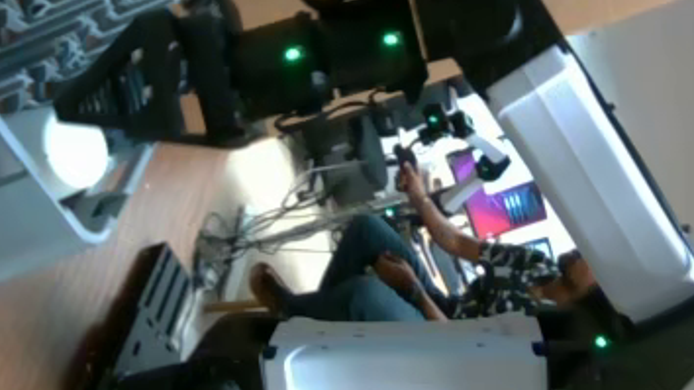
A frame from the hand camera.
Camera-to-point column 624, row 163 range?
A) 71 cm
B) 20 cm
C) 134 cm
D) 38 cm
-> D
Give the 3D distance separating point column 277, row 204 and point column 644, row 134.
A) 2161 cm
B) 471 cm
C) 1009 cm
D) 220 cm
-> D
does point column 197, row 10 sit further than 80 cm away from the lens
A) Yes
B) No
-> B
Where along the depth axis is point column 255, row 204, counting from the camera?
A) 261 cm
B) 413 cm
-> A
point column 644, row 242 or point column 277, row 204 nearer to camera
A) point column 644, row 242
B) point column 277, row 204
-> A
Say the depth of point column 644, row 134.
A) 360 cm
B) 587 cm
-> A
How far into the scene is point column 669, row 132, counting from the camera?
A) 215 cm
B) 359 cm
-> B
